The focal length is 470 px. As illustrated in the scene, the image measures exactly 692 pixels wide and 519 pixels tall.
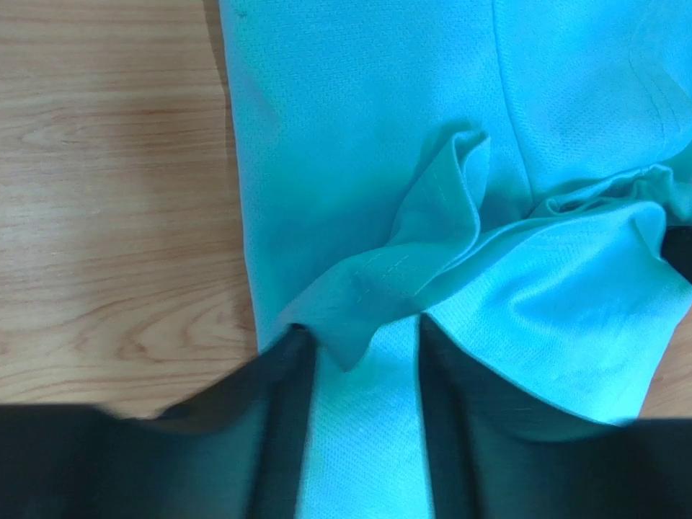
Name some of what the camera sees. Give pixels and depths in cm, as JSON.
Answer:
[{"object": "mint-teal t-shirt", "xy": [551, 314], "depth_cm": 18.2}]

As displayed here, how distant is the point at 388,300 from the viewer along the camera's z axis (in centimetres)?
13.6

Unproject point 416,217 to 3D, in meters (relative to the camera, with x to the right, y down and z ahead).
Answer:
(0.023, -0.014, 0.153)

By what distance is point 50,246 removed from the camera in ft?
0.460

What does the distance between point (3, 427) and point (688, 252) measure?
0.228 metres

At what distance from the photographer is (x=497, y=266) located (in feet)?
0.528

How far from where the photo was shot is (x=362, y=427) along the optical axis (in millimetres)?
139

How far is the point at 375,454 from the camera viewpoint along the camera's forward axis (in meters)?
0.143

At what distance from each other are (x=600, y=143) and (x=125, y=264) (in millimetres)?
169

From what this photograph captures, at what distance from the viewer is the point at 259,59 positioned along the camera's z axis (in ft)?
0.436

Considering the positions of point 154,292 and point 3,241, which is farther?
point 154,292

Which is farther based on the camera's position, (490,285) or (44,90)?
(490,285)

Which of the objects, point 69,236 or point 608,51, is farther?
point 608,51

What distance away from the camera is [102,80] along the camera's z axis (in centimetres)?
13.0

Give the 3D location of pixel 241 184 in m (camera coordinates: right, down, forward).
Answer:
(-0.032, -0.023, 0.145)

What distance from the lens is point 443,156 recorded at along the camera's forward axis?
151mm

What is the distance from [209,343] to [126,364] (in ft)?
0.090
